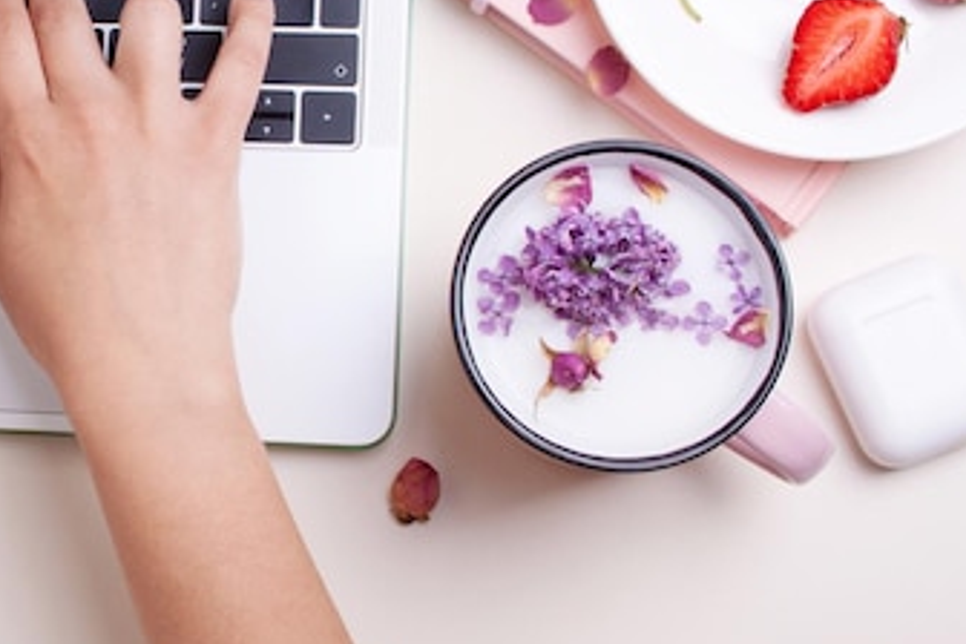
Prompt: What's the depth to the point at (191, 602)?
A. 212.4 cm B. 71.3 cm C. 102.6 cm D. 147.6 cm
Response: B

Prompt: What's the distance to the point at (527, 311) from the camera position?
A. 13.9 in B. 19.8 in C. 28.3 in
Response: C

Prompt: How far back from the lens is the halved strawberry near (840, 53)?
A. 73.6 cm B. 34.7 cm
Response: A

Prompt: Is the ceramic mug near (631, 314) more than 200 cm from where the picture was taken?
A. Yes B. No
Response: B

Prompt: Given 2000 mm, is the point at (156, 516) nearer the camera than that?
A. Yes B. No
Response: A

